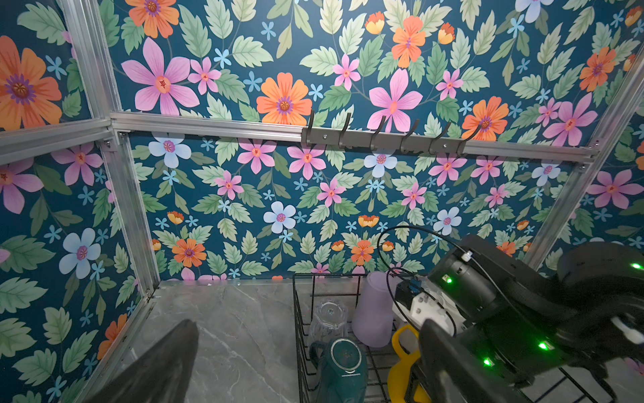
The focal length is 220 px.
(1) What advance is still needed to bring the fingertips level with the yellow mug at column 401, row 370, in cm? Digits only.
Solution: 11.8
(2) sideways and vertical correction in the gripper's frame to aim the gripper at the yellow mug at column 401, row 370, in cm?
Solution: right: 12.6 and down: 24.7
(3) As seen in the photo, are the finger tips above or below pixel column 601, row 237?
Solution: below
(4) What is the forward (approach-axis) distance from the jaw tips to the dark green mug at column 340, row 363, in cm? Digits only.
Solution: 13.1
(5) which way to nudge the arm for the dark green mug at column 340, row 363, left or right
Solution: right
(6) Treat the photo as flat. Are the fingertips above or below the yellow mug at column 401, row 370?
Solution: above
